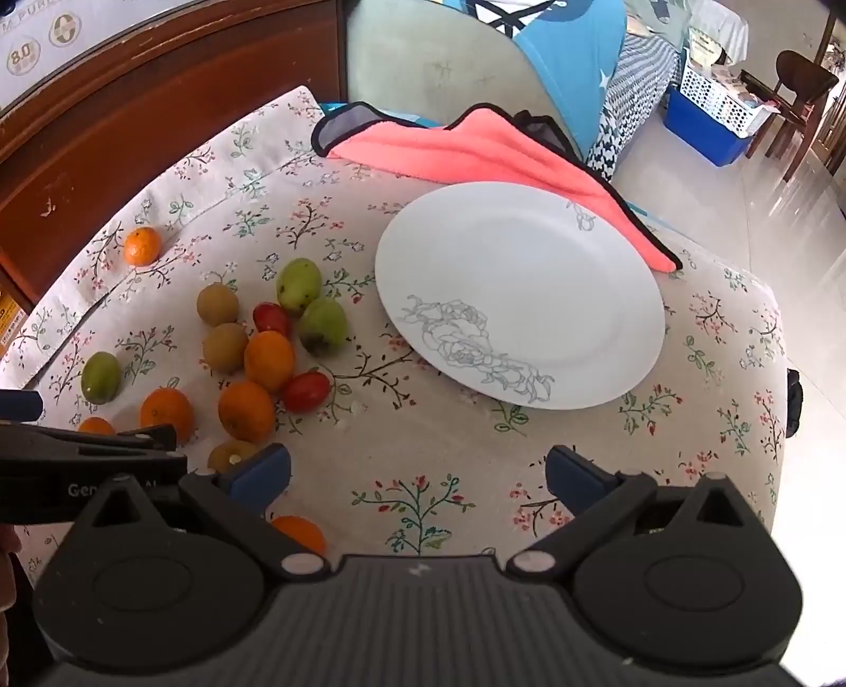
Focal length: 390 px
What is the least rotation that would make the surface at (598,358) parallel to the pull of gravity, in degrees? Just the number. 72
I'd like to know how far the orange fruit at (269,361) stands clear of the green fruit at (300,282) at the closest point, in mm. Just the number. 26
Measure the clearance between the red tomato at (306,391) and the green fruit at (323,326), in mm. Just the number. 14
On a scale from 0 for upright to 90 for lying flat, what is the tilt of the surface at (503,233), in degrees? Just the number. 88
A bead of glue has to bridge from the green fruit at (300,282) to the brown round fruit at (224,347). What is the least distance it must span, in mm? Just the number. 28
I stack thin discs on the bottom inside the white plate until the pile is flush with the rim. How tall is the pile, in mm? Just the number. 13
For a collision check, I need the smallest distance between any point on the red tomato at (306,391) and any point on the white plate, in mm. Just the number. 49
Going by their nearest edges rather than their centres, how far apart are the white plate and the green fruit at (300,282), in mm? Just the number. 35
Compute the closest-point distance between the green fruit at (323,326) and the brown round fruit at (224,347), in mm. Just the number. 32
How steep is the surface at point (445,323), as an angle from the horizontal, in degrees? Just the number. 21
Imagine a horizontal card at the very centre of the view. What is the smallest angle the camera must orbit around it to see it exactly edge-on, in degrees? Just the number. 57
